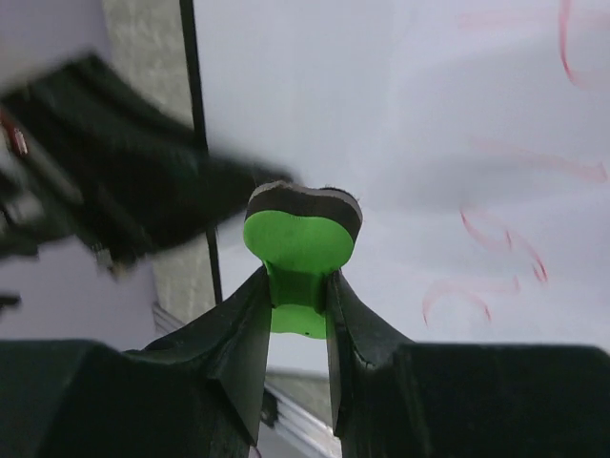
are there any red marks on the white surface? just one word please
yes
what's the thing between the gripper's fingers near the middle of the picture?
it's a green eraser with a dark pad on one side.
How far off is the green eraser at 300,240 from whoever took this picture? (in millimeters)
118 mm.
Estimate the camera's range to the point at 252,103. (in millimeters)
I'd say 449 mm.
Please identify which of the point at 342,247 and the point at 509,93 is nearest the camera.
The point at 342,247 is closer to the camera.
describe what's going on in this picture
a black gripper is holding a green eraser with a dark pad over a white board with red squiggles on it. a blurry dark object sticks in from the left, and a speckled greyish surface shows past the board's dark edge.
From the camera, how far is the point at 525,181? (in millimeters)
284 mm or so.
